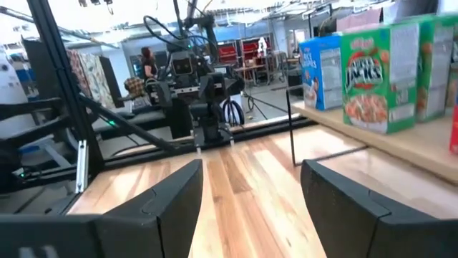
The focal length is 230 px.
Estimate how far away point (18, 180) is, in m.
0.671
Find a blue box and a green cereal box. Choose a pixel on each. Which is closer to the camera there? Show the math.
Blue box: at (320, 49), depth ≈ 38.1 cm
Green cereal box: at (379, 50), depth ≈ 24.9 cm
Compare the depths: 24.9 < 38.1
Closer: green cereal box
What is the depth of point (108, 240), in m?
0.039
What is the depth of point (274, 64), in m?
5.228
